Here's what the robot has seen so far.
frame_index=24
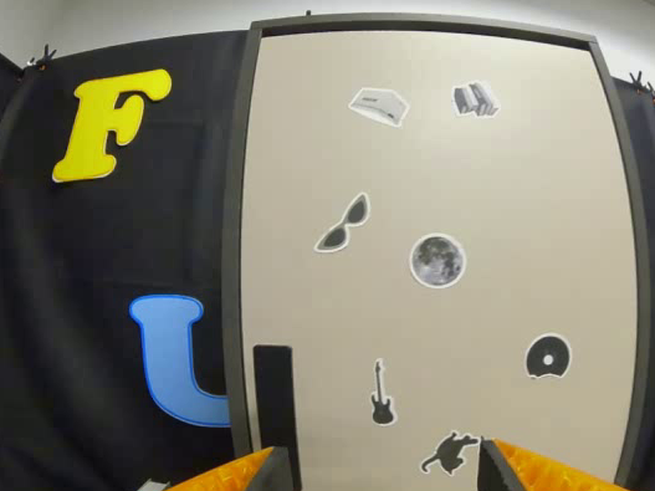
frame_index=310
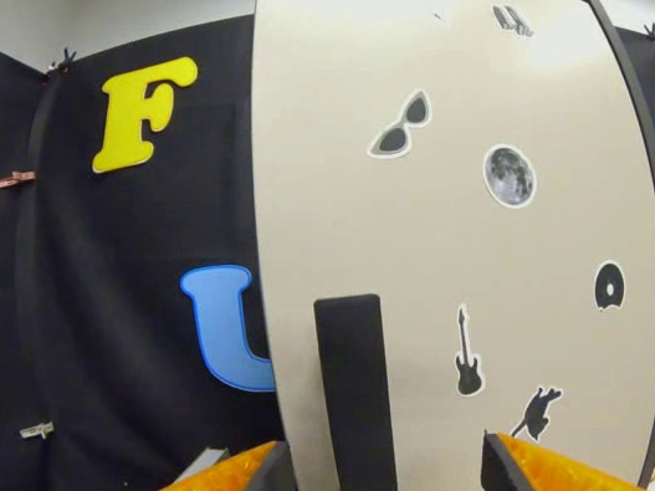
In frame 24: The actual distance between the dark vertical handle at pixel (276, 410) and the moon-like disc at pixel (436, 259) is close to 19.4 centimeters.
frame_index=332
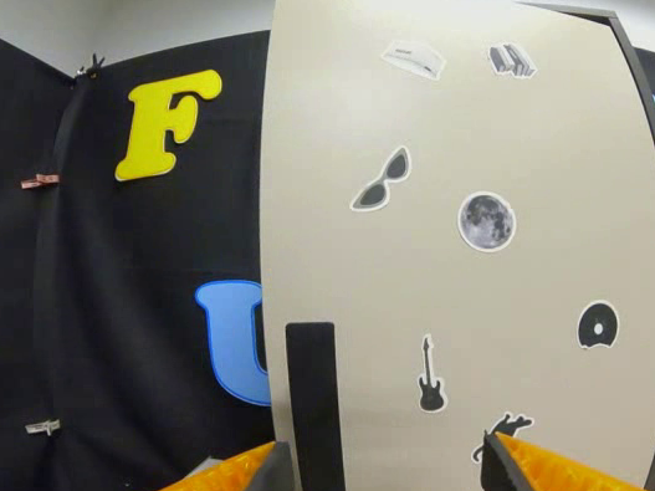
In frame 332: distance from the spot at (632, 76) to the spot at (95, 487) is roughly 141.5 centimeters
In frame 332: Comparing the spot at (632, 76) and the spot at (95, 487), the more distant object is the spot at (95, 487).
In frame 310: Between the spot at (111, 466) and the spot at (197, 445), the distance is 27.4 centimeters.
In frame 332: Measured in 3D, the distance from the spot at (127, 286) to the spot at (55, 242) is 27.0 centimeters.
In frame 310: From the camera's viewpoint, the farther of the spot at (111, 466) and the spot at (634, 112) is the spot at (111, 466).
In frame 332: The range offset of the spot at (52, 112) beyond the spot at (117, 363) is 12.9 centimeters.
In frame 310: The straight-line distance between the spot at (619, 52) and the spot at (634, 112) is 8.9 centimeters.
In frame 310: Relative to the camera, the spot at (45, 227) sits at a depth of 84.2 centimeters.
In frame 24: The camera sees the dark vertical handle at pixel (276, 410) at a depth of 30.8 centimeters.
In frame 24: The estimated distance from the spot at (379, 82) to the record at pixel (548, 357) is 32.2 centimeters.
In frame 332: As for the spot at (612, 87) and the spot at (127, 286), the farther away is the spot at (127, 286).
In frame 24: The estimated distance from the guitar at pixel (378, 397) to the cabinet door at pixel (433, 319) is 8.5 centimeters.
